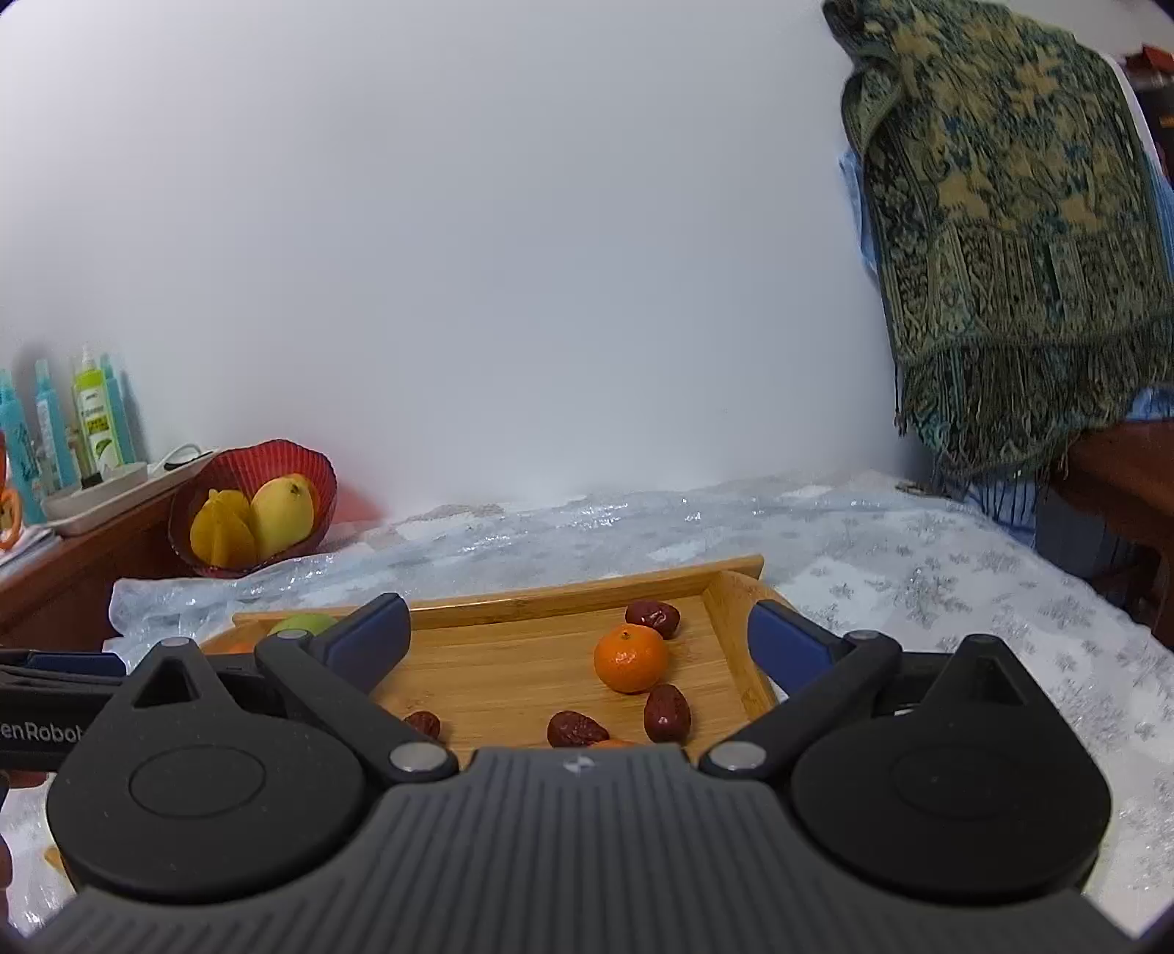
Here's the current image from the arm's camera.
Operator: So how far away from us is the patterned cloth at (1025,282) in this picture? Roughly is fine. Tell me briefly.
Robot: Roughly 47 cm from the viewpoint.
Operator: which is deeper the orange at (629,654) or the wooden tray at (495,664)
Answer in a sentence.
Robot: It would be the wooden tray.
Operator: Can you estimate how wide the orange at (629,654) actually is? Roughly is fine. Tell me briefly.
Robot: 4 cm wide.
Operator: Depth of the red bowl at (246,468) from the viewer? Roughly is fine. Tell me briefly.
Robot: Maybe 61 cm.
